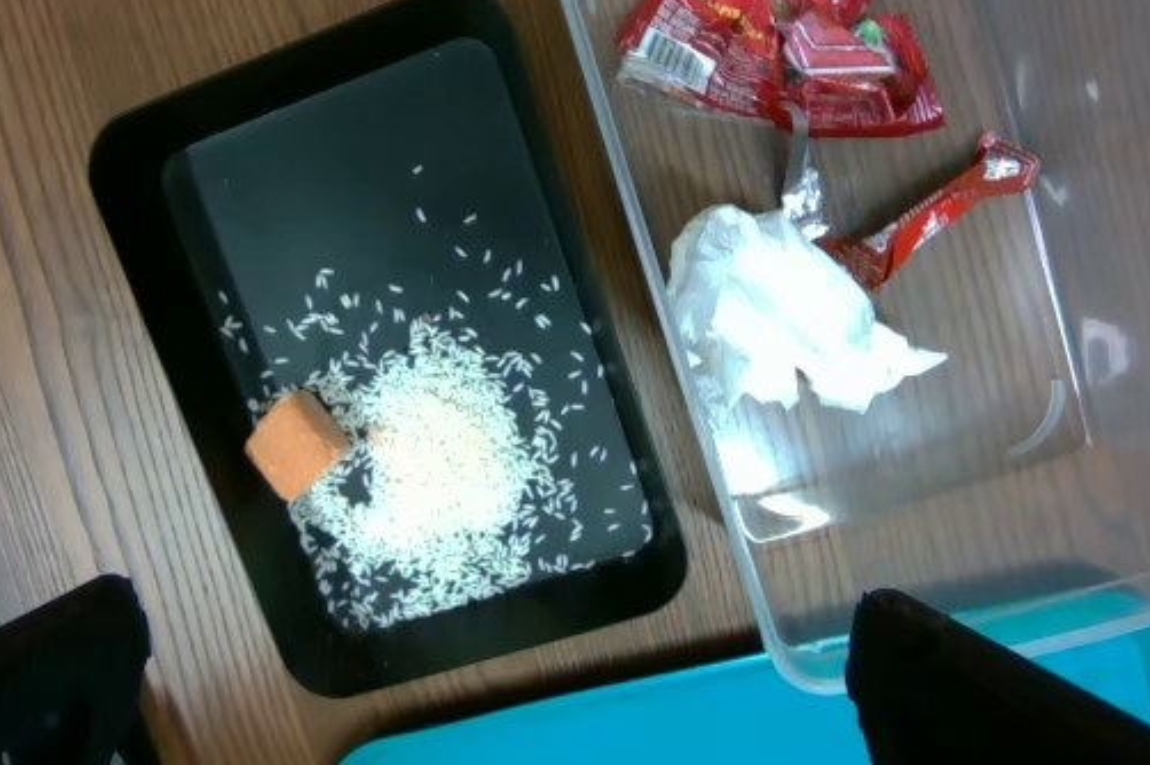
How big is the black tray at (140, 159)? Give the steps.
Real size: about 27.7 cm
Opposite edges: (279, 48), (492, 655)
Apparent size = sqrt((492 - 279)^2 + (655 - 48)^2) = 643 px
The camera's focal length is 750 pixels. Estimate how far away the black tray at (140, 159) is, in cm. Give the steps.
Depth = focal length * real size / apparent size = 750 * 27.7 / 643 = 32.3 cm
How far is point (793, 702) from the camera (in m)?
0.352
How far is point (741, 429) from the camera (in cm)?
33.8
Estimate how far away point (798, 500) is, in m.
0.341
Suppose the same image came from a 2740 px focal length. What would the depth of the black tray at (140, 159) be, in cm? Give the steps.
Depth = focal length * real size / apparent size = 2740 * 27.7 / 643 = 118.0 cm
